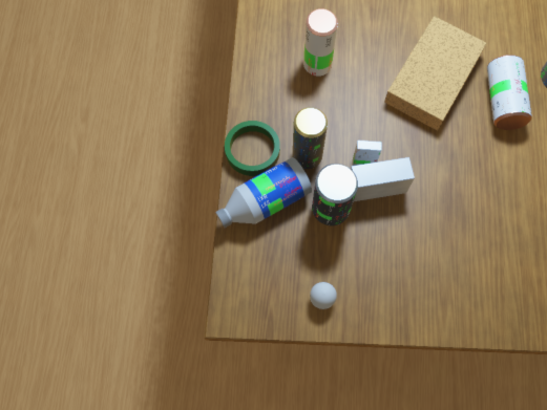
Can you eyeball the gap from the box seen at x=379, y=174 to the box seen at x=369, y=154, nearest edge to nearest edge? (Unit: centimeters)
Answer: 1.6
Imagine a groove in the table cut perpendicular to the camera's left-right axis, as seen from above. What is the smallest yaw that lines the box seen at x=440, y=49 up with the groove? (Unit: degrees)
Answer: 33
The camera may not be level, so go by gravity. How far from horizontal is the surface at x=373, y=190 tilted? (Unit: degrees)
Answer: 90
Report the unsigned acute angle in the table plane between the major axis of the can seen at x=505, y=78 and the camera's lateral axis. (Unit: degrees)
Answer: 90
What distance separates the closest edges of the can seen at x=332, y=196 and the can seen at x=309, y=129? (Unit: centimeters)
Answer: 4.5
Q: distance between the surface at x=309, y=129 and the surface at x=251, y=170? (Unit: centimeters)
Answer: 14.6
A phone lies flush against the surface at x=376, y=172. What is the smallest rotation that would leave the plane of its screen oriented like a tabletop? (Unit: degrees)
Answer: 0
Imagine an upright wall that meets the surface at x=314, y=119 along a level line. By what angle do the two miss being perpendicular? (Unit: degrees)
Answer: 0
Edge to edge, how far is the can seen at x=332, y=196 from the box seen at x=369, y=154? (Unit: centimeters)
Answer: 5.3
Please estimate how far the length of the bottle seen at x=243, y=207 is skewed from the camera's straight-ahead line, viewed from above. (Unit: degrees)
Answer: 61
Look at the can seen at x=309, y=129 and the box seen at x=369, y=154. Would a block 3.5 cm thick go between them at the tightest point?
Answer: Yes.
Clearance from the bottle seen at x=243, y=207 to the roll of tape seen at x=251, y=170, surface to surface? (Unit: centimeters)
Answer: 1.3
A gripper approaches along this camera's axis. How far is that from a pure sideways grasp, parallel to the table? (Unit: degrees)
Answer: 71
